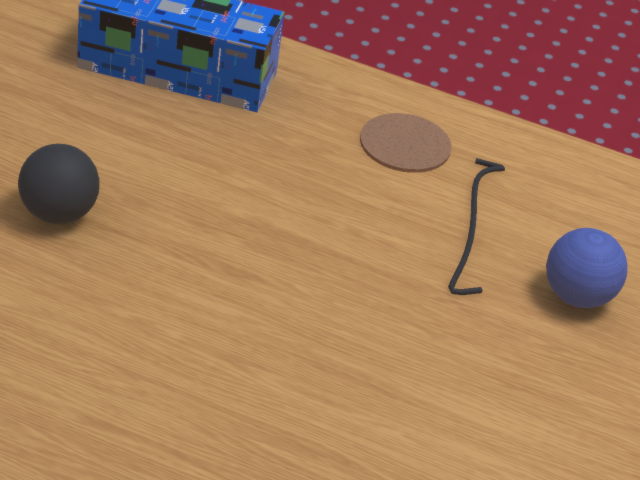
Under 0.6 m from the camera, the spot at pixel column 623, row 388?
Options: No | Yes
No
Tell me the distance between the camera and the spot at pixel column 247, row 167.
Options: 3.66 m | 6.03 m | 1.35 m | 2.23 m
1.35 m
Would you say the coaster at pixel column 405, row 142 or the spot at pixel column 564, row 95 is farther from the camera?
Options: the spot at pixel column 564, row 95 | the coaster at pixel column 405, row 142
the spot at pixel column 564, row 95
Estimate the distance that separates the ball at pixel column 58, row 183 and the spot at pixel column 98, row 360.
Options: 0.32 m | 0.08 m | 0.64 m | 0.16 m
0.16 m
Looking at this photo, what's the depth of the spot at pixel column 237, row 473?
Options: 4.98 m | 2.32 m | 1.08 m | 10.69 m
1.08 m
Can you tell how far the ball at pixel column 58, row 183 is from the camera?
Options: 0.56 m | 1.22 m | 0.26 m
1.22 m
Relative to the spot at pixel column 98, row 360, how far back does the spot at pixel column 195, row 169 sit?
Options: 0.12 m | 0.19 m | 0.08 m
0.19 m
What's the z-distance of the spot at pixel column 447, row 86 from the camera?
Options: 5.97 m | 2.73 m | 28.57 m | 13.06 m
2.73 m
